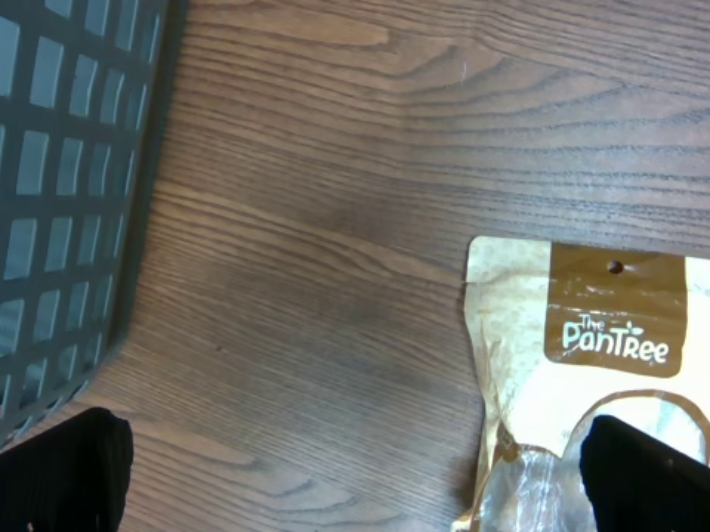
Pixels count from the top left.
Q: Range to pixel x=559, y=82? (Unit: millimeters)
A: Roughly 264 mm.
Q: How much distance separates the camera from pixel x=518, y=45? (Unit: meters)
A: 0.266 m from the camera.
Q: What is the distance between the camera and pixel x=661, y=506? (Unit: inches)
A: 2.9 in or so.
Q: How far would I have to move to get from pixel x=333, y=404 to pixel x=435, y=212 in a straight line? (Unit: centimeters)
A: Best guess: 13.7 cm.
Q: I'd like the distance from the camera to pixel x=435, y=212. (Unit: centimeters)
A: About 28.4 cm from the camera.
